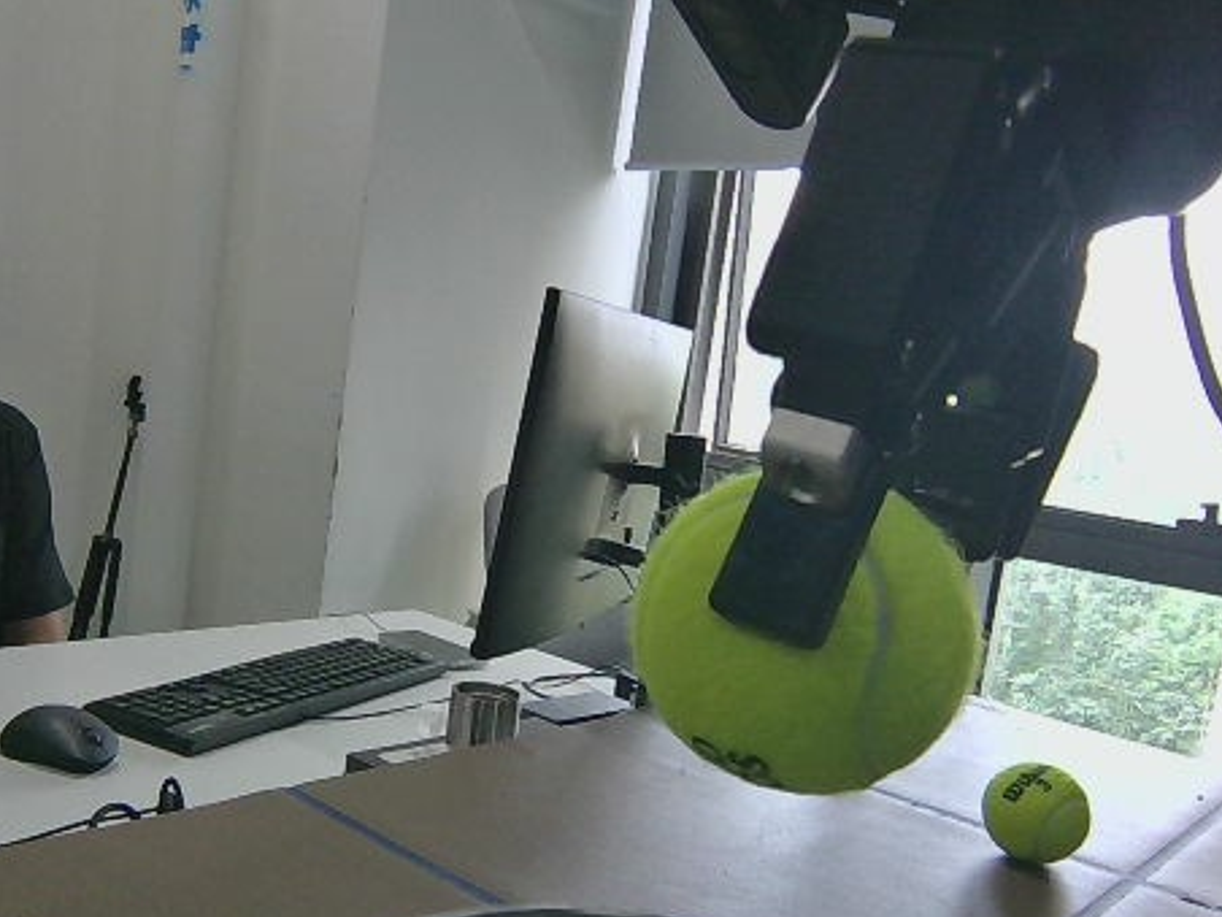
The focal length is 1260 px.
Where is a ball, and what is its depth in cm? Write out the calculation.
Location: (1034, 802)
Edges: (1035, 764), (1035, 861)
Size in pixels = 861 − 764 = 97 px
Actual size ≈ 6.3 cm
Depth = focal length × actual size ÷ size in pixels = 1260 × 6.3 ÷ 97 = 81.8 cm
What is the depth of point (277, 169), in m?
2.525
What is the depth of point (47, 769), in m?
1.051
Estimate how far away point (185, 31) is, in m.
2.539
